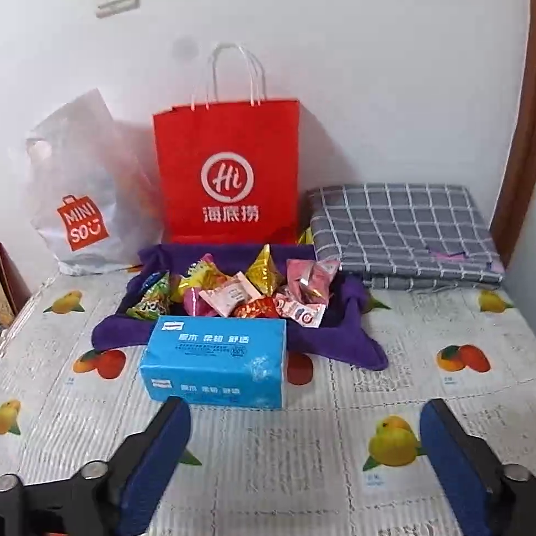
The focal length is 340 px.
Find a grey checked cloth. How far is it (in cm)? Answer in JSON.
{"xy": [410, 237], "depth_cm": 57.6}
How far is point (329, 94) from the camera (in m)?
0.515
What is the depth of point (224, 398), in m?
0.352
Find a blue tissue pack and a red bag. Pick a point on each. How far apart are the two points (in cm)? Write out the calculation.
Blue tissue pack: at (199, 359), depth ≈ 33.5 cm
Red bag: at (226, 157), depth ≈ 47.9 cm
Offset across the image ≈ 28.7 cm
Depth offset = 47.9 − 33.5 = 14.4 cm
Distance = √(offset across the image² + depth offset²) = √(28.7² + 14.4²) = 32.1 cm
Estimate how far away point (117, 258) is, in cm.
54.5
